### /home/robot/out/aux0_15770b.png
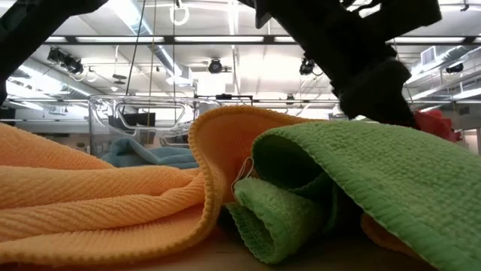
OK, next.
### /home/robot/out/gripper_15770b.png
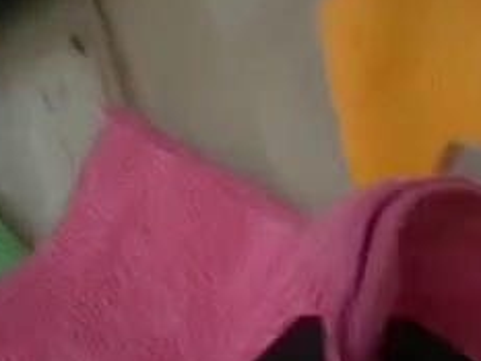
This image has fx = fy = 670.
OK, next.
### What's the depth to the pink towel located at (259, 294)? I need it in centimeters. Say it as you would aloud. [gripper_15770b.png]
Eighteen centimetres

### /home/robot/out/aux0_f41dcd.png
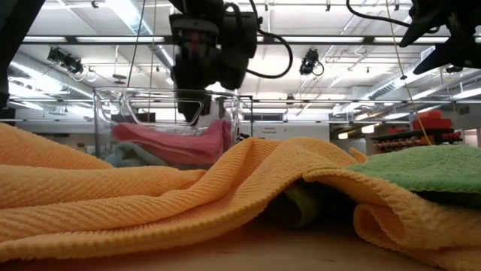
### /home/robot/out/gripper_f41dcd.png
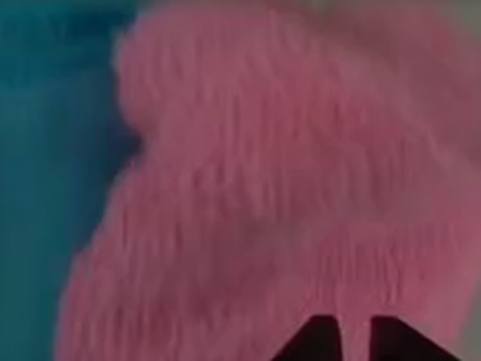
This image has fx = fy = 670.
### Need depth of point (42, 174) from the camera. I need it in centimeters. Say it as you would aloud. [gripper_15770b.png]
Twenty-seven centimetres

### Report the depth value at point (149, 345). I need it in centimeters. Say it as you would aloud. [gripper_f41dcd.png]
Fifteen centimetres

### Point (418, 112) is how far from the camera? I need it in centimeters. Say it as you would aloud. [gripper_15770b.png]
Seventeen centimetres

